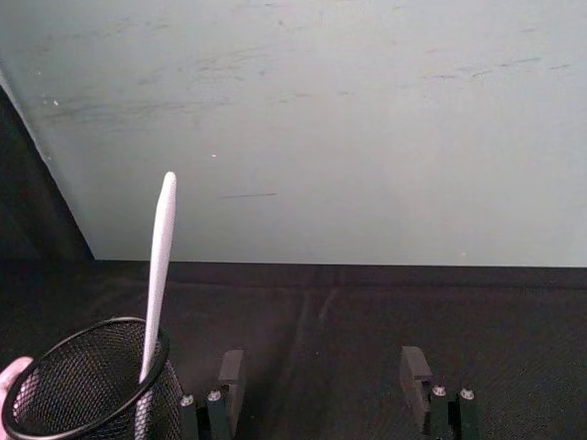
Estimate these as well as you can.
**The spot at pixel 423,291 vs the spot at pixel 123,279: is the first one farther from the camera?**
no

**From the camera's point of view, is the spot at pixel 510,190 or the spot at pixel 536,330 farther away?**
the spot at pixel 510,190

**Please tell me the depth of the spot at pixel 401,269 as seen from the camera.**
41cm

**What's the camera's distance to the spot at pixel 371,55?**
61cm

